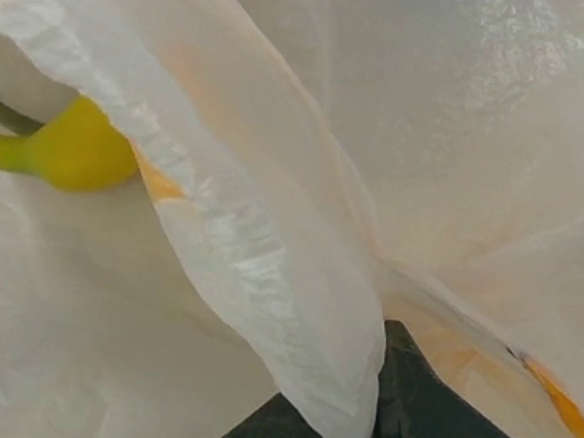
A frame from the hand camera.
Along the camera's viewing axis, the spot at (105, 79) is 0.096 meters out.
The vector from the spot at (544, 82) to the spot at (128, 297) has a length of 0.177 meters.
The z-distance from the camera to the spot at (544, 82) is 0.225 meters.
